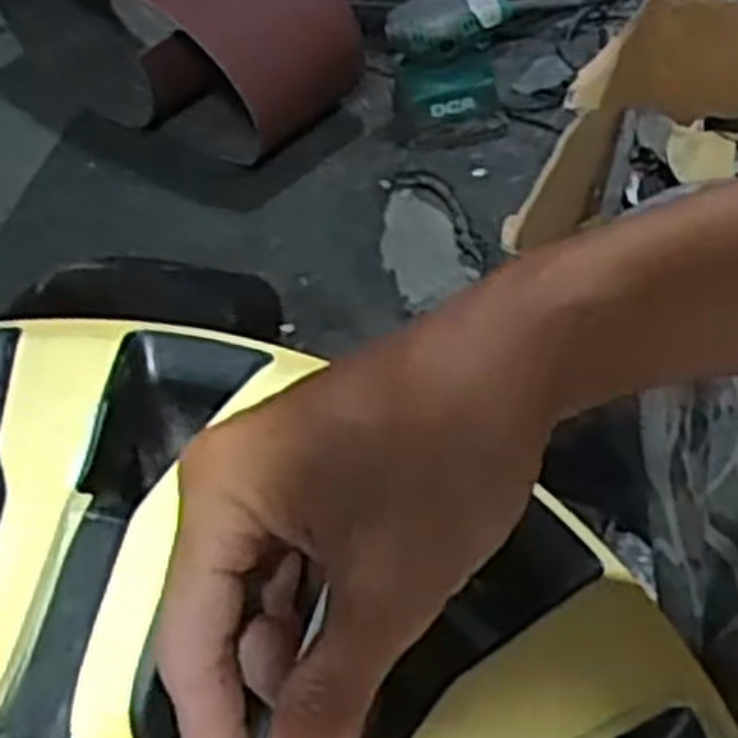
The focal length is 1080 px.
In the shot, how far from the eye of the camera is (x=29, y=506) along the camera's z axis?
0.36 meters

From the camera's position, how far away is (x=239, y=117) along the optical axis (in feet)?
3.64

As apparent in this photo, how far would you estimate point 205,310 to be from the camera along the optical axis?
0.90 m

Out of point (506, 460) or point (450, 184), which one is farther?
point (450, 184)

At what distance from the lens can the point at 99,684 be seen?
1.104 feet

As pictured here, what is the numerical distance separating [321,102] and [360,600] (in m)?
0.88

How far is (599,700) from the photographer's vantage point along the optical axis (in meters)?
0.31

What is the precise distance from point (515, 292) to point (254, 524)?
87 mm

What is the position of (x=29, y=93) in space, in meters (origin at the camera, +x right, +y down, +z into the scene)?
(-0.375, -0.305, 1.187)

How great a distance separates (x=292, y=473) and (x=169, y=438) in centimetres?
18.4

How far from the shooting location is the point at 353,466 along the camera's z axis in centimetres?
25.6

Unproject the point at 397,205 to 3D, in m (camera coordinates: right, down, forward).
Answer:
(0.028, -0.161, 1.049)

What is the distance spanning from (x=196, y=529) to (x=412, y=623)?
5.9 centimetres

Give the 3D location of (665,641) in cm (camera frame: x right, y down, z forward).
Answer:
(9.0, 8.2, 32.7)

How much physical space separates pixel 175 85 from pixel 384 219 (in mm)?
253

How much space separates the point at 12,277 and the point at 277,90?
0.31m

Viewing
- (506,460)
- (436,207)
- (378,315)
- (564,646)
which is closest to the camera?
(506,460)

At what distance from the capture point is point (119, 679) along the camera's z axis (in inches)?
13.19

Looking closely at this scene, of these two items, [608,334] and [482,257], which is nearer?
[608,334]

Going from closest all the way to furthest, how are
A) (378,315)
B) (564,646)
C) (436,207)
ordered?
(564,646)
(378,315)
(436,207)

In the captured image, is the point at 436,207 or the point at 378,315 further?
the point at 436,207

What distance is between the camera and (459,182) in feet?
3.45

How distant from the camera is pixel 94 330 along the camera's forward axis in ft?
1.39
